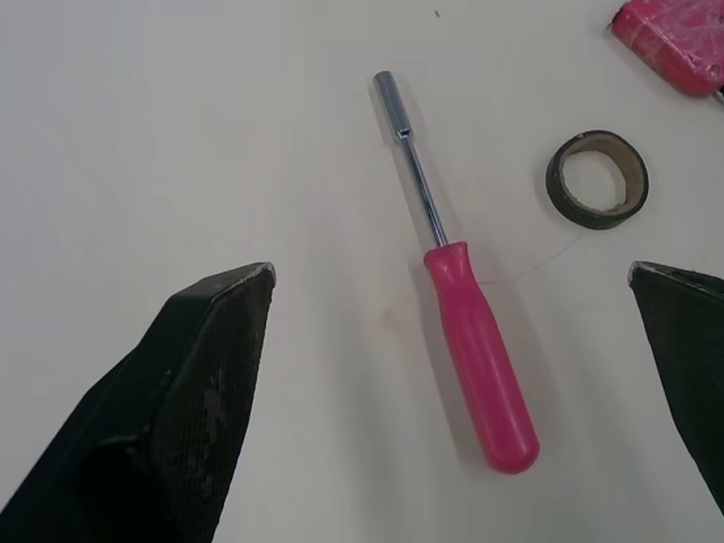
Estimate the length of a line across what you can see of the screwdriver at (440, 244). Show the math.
Real size ≈ 17.9 cm
Opposite edges: (380, 72), (519, 471)
Size in the image = sqrt((519 - 380)^2 + (471 - 72)^2) = 423 px
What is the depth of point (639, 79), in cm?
24.9
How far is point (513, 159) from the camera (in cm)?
23.6
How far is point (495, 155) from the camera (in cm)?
23.6
